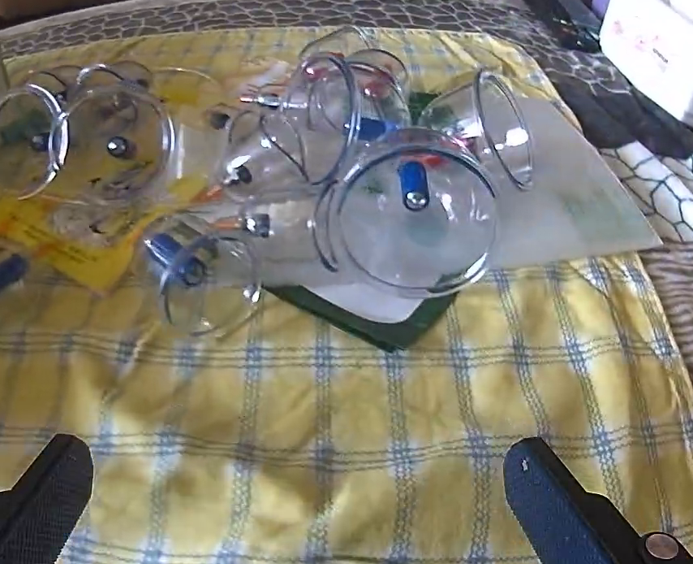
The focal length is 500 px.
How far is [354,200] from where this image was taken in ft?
0.724

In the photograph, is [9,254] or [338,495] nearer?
[338,495]

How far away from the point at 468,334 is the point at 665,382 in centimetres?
10.4

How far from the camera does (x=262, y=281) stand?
9.15 inches

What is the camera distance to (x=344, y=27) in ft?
1.492

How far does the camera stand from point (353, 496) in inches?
6.53

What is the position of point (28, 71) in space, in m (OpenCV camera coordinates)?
(-0.319, -0.220, 0.404)

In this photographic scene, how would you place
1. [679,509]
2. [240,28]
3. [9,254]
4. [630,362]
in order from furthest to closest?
[240,28] → [9,254] → [630,362] → [679,509]

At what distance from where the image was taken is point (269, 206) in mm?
239

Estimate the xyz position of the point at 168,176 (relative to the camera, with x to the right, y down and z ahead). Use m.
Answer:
(-0.090, -0.054, 0.239)

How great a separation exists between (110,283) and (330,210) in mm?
115

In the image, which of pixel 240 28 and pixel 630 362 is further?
pixel 240 28

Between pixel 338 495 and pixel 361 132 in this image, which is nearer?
pixel 338 495

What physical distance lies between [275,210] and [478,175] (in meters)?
0.098

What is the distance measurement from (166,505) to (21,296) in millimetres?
137

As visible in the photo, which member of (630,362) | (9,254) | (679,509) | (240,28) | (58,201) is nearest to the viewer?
(679,509)

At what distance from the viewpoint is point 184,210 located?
25.4 cm

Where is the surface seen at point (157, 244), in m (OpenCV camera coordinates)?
(-0.087, -0.018, 0.218)

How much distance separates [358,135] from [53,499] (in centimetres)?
23.2

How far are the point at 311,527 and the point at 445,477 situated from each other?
0.052 m

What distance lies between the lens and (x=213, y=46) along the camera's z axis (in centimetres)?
42.1

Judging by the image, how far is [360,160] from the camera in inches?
7.61

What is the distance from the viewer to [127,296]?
223 millimetres
